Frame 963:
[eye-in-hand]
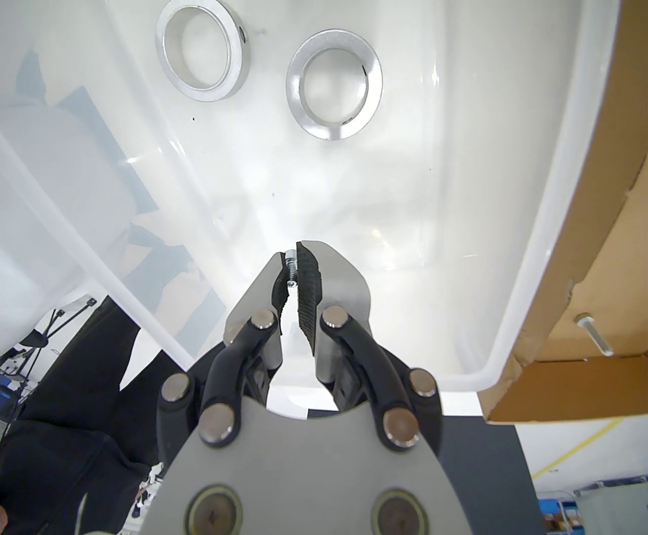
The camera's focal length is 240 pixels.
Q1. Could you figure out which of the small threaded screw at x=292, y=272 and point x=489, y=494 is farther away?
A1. Point x=489, y=494.

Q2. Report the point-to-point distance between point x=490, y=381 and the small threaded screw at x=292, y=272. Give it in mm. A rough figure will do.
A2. Approximately 121 millimetres.

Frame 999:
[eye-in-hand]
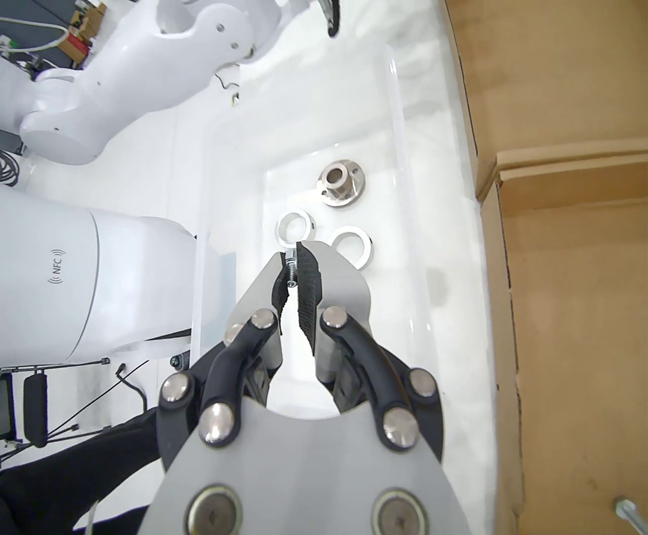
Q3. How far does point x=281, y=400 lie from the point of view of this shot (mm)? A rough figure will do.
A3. Approximately 272 millimetres.

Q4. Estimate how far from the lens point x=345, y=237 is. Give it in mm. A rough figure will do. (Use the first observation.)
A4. Approximately 200 millimetres.

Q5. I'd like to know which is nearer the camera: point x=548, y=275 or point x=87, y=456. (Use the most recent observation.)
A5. Point x=548, y=275.

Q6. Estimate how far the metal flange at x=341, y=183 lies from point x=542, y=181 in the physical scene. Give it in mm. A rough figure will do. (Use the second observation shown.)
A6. Approximately 165 millimetres.

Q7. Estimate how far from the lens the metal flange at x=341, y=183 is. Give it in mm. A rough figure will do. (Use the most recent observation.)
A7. Approximately 257 millimetres.

